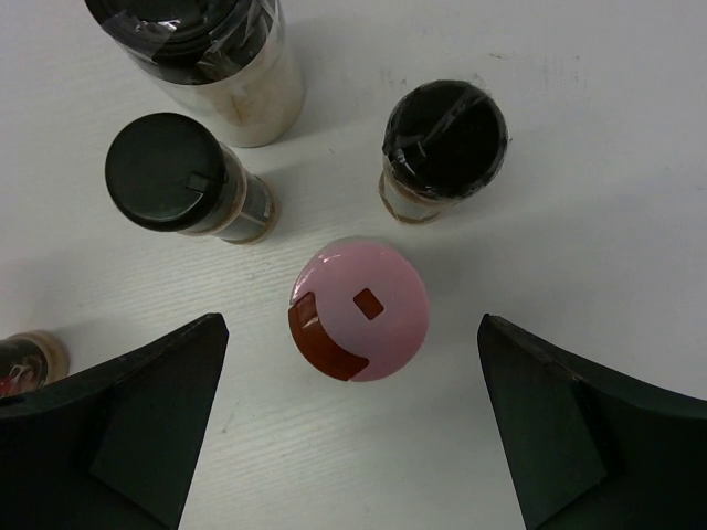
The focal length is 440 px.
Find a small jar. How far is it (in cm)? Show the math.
Location: (172, 179)
Endpoints: (184, 233), (201, 125)
Size in pixels = √((201 − 184)² + (233 − 125)²) = 109 px
Actual size ≈ 3.7 cm
Distance = focal length × actual size / size in pixels = 440 × 3.7 / 109 = 14.9 cm
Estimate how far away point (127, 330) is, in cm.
24.8
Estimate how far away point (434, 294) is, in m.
0.246
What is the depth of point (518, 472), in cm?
11.2
